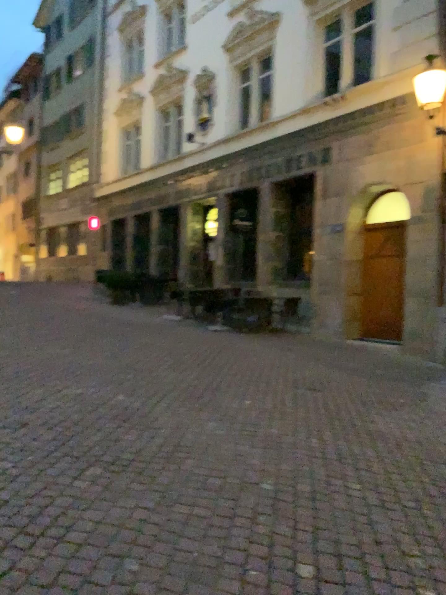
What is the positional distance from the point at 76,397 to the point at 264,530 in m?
2.49

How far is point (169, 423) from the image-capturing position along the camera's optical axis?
4.12 metres

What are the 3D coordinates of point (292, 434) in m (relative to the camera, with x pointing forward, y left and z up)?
(4.15, -0.59, -1.19)

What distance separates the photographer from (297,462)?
140 inches

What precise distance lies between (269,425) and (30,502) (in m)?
2.22

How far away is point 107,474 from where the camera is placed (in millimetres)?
3037

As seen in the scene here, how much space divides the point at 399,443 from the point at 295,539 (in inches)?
76.9

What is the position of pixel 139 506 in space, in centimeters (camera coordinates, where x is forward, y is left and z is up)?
(269, 45, -116)

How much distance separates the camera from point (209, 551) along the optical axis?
7.75 feet

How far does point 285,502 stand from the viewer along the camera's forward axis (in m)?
2.93

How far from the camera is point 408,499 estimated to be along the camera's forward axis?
3.12m

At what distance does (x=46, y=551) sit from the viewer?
224cm

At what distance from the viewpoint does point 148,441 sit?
3.65m

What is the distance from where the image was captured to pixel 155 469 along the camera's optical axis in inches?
125

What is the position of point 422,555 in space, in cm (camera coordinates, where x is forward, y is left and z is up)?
(252, -101, -133)
